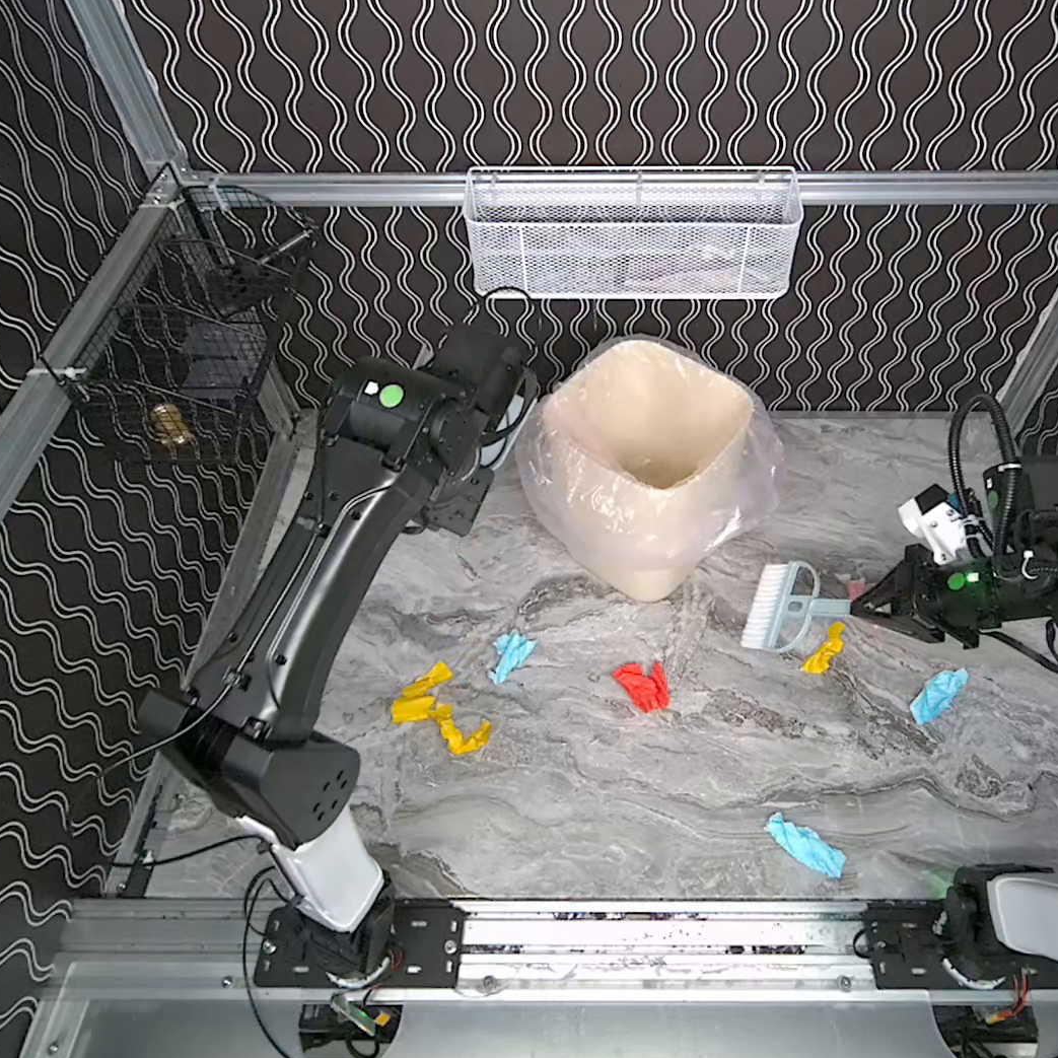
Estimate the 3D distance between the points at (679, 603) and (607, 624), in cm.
10.1
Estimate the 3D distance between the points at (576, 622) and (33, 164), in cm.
75.3
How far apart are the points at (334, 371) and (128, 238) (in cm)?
37.0
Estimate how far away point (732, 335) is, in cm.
116.0
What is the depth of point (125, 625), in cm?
86.6
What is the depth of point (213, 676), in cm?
43.7
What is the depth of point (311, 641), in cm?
44.9
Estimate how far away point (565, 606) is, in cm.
101.9
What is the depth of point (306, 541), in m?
0.453
